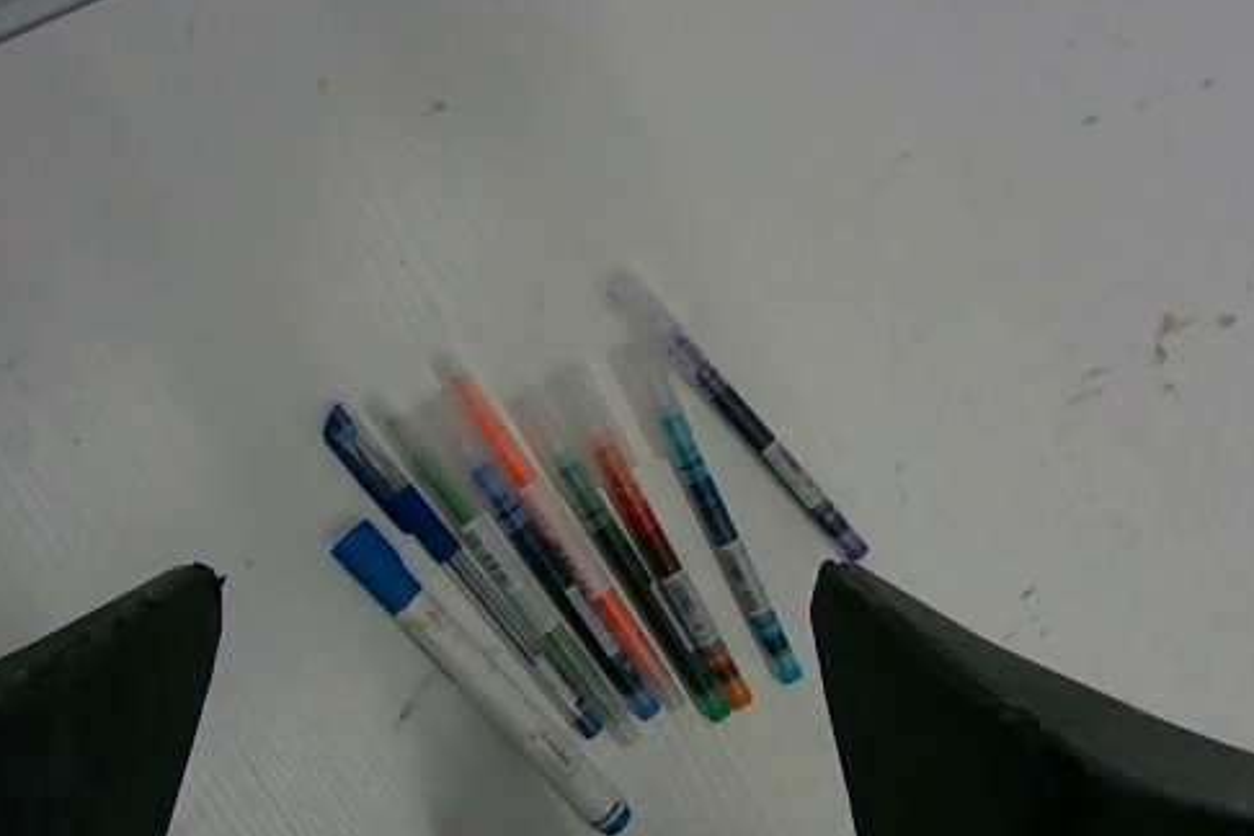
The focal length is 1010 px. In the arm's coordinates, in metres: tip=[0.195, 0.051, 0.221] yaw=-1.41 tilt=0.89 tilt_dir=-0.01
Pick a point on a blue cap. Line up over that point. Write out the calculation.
Blue cap: pixel (362, 548)
Going straight down, the gripper lands at: (428, 523)
Error right in the picture ~ -0.023 m
Error up in the picture ~ -0.008 m
Picture right, in the arm's axes = (cos(yaw), sin(yaw)) = (cos(-1.41), sin(-1.41)) = (0.160, -0.987)
Picture up, in the arm's axes = (-sin(yaw), cos(yaw)) = (0.987, 0.160)
Move = error right * picture right + error up * picture up = -0.023 * (0.160, -0.987) + (-0.008) * (0.987, 0.160) = (-0.012, 0.021) m
New position = tip + move = (0.195, 0.051) + (-0.012, 0.021) = (0.183, 0.072) m
Distance to move = sqrt((-0.012)**2 + 0.021**2) = 0.024 m
Lined up already (within 0.02 m)? 0.024 >= 0.02, so no
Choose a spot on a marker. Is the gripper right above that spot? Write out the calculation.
Marker: pixel (625, 290)
Going straight down, the gripper lands at: (428, 523)
Error right in the picture ~ 0.072 m
Error up in the picture ~ 0.084 m
Picture right, in the arm's axes = (cos(yaw), sin(yaw)) = (cos(-1.41), sin(-1.41)) = (0.160, -0.987)
Picture up, in the arm's axes = (-sin(yaw), cos(yaw)) = (0.987, 0.160)
Move = error right * picture right + error up * picture up = 0.072 * (0.160, -0.987) + 0.084 * (0.987, 0.160) = (0.094, -0.058) m
New position = tip + move = (0.195, 0.051) + (0.094, -0.058) = (0.289, -0.007) m
Distance to move = sqrt(0.094**2 + (-0.058)**2) = 0.110 m
Lined up (within 0.02 m)? 0.110 >= 0.02, so no
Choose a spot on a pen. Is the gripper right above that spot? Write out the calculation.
Pen: pixel (648, 385)
Going straight down, the gripper lands at: (428, 523)
Error right in the picture ~ 0.081 m
Error up in the picture ~ 0.050 m
Picture right, in the arm's axes = (cos(yaw), sin(yaw)) = (cos(-1.41), sin(-1.41)) = (0.160, -0.987)
Picture up, in the arm's axes = (-sin(yaw), cos(yaw)) = (0.987, 0.160)
Move = error right * picture right + error up * picture up = 0.081 * (0.160, -0.987) + 0.050 * (0.987, 0.160) = (0.062, -0.072) m
New position = tip + move = (0.195, 0.051) + (0.062, -0.072) = (0.257, -0.021) m
Distance to move = sqrt(0.062**2 + (-0.072)**2) = 0.095 m
Lined up (within 0.02 m)? 0.095 >= 0.02, so no
